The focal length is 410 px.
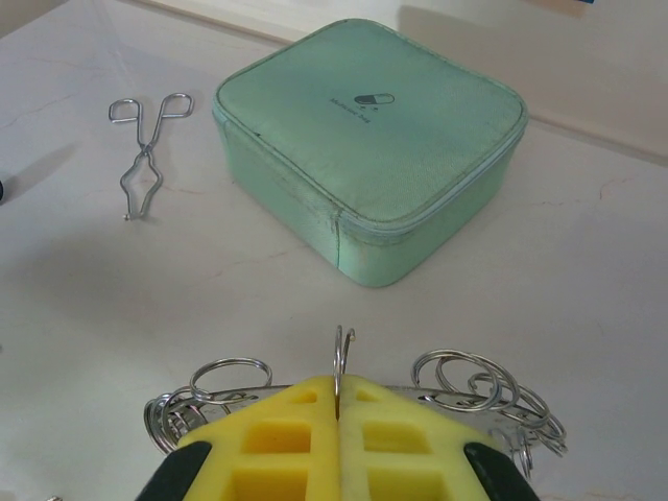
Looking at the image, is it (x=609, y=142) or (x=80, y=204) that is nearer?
(x=80, y=204)

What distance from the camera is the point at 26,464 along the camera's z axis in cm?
30.1

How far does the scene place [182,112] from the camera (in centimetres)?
52.2

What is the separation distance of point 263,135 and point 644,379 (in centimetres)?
38.2

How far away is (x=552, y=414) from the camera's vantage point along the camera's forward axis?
31.7cm

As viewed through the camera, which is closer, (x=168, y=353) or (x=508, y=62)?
(x=168, y=353)

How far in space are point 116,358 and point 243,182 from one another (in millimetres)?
206

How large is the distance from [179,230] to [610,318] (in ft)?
1.366

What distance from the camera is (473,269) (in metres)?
0.392

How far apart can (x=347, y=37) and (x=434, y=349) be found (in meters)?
0.341

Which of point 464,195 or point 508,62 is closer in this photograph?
point 464,195

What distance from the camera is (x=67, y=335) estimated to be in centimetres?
35.7

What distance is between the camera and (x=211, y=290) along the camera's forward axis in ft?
1.247

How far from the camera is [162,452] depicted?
30.3 centimetres

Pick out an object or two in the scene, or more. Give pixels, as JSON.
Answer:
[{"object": "keyring", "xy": [470, 378]}]

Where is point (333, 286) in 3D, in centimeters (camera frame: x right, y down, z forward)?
(0.1, 3.3, 38.2)

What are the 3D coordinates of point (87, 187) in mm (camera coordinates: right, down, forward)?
(-272, -70, 452)

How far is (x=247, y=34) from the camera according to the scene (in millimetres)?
633
